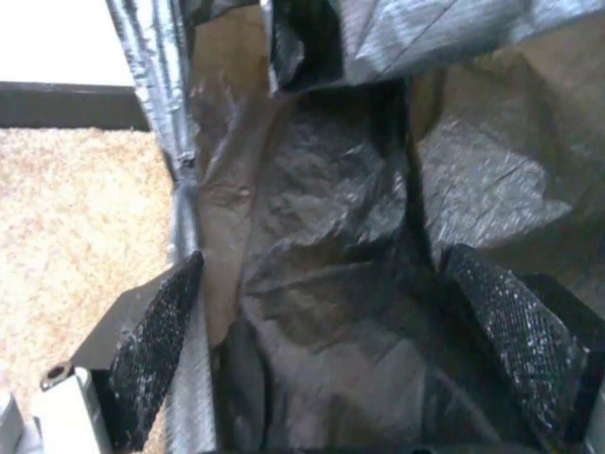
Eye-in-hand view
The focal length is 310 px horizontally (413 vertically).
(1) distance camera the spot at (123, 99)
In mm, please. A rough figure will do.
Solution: about 404 mm
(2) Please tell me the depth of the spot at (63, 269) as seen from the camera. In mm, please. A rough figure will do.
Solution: about 347 mm
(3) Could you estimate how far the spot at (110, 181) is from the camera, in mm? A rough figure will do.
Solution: about 396 mm
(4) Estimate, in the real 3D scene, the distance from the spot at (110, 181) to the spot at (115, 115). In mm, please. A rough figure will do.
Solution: about 72 mm
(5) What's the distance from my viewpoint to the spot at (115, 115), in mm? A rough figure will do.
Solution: about 414 mm
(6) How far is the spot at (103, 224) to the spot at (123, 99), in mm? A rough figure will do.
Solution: about 129 mm
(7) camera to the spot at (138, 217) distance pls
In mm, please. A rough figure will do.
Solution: about 386 mm
